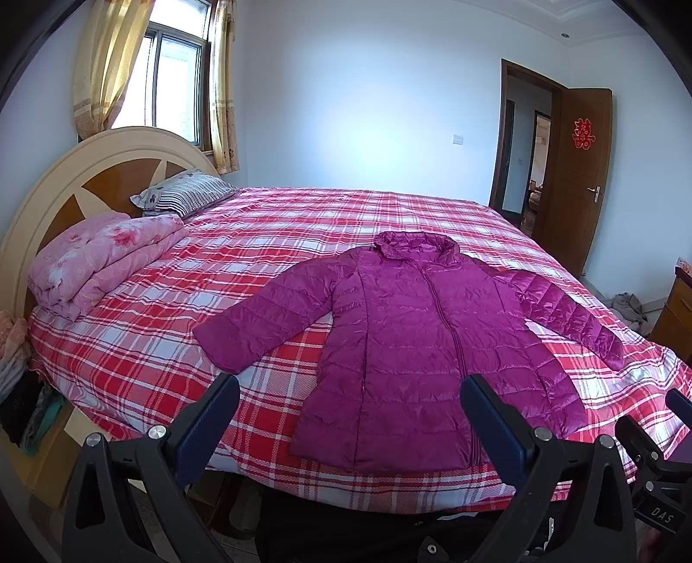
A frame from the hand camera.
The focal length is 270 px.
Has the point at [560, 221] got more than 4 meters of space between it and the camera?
no
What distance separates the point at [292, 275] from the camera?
0.57 meters
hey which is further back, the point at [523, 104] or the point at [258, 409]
the point at [523, 104]
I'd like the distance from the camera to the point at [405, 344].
0.42 meters
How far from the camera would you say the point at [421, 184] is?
2.35 meters
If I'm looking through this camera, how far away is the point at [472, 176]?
2.24 meters
